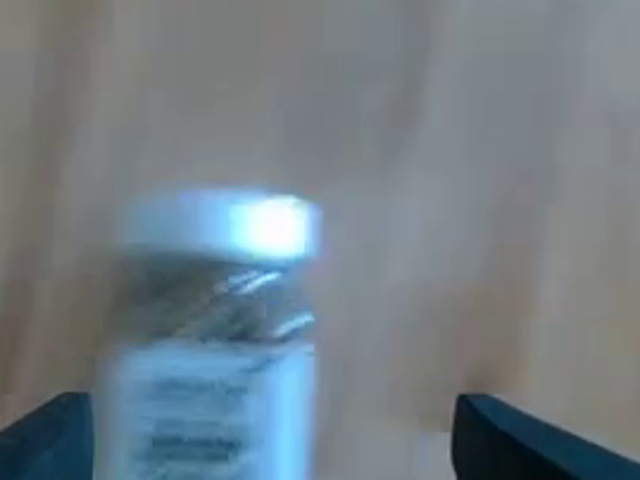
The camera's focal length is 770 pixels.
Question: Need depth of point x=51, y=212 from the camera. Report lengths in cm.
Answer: approx. 19.6 cm

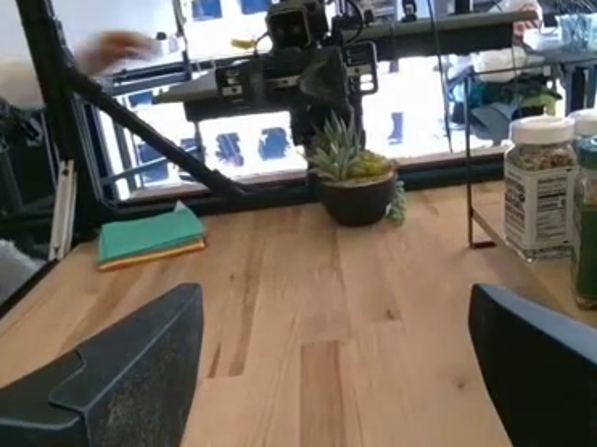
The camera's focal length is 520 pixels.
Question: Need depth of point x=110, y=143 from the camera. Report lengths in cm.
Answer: approx. 77.8 cm

